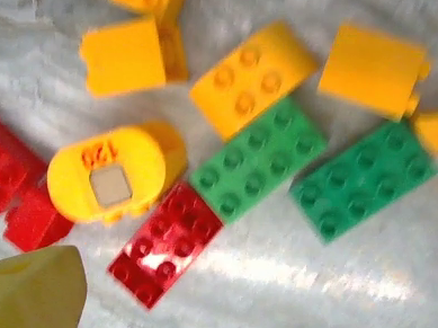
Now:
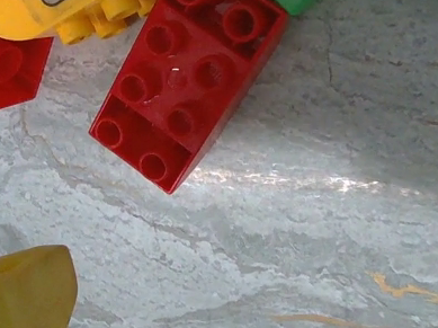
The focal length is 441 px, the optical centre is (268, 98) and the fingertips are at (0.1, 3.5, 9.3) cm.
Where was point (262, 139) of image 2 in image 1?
[205, 281]
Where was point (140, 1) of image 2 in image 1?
[149, 206]
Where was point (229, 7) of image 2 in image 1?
[196, 217]
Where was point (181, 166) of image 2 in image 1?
[158, 296]
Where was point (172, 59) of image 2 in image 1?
[162, 238]
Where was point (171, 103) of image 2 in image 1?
[159, 260]
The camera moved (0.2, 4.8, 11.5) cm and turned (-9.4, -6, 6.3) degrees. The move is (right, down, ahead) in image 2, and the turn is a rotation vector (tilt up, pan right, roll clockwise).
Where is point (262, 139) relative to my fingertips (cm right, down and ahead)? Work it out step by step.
Same point in image 1: (205, 281)
Lens distortion: small
Corrected for the turn = (205, 281) rotated by (9.4, 6, -6.3) degrees = (269, 203)
Disparity in y = 203 − 139 = 64 px
Pixels from centre = 203 − 98 = 105 px
Depth = (focal length × move down − pixels from centre × move ahead) ÷ disparity = (441 × 4.8 − 105 × 11.5) ÷ 64 = (2116.8 − 1207.5) ÷ 64 = 909.3 ÷ 64 = 14.2 cm
Right of the camera = (x − centre x) × depth ÷ focal length = (262 − 268) × 14.2 ÷ 441 = -0.2 cm
Down from the camera = (y − centre y) × depth ÷ focal length = (139 − 98) × 14.2 ÷ 441 = 1.3 cm
Offset = (right, down, depth) − fingertips = (-0.2, 1.3, 14.2) − (0.1, 3.5, 9.3) = (-0.3, -2.2, 4.9) cm
Between the fingers? no
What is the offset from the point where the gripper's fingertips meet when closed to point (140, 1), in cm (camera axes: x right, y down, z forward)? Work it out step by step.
Same point in image 1: (149, 206)
Lens distortion: small
Corrected for the turn = (149, 206) rotated by (9.4, 6, -6.3) degrees = (208, 140)
Disparity in y = 140 − 1 = 139 px
Pixels from centre = 140 − 98 = 42 px
Depth = (focal length × move down − pixels from centre × move ahead) ÷ disparity = (441 × 4.8 − 42 × 11.5) ÷ 139 = (2116.8 − 483) ÷ 139 = 1633.8 ÷ 139 = 11.8 cm
Right of the camera = (x − centre x) × depth ÷ focal length = (140 − 268) × 11.8 ÷ 441 = -3.4 cm
Down from the camera = (y − centre y) × depth ÷ focal length = (1 − 98) × 11.8 ÷ 441 = -2.6 cm
Offset = (right, down, depth) − fingertips = (-3.4, -2.6, 11.8) − (0.1, 3.5, 9.3) = (-3.5, -6.1, 2.5) cm
Between the fingers? no
